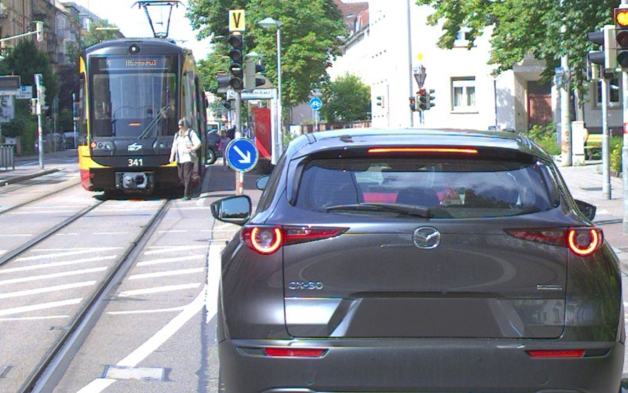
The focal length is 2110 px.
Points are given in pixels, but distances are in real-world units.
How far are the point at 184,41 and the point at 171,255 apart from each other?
75.5ft

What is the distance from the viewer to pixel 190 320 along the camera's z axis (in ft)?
55.2

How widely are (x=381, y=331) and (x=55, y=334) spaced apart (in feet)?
24.7

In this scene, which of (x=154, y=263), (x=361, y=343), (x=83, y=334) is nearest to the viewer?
(x=361, y=343)

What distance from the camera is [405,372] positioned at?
28.7 ft

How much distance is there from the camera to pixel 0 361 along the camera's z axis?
13925mm

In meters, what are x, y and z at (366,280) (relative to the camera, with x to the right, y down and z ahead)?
(0.22, 0.35, 8.76)

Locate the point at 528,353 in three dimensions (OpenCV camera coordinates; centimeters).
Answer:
(88, 64, 868)

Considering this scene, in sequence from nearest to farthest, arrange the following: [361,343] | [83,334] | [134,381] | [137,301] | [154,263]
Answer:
[361,343] < [134,381] < [83,334] < [137,301] < [154,263]

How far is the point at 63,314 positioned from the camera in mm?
17340

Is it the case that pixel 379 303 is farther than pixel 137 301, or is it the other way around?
pixel 137 301

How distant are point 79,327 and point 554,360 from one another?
791 centimetres

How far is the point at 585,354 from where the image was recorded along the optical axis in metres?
8.75

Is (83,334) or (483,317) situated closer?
(483,317)

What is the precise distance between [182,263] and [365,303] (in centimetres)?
1496

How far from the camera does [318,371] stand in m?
8.74

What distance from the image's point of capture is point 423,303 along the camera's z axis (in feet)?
28.9

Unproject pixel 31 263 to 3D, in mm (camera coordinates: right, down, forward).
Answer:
(-3216, 752, 24216)

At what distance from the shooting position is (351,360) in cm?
874

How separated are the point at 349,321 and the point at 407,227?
455 mm

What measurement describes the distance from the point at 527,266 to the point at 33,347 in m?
6.70

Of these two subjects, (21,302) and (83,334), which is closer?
(83,334)

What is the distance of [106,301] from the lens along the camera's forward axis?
18.6m
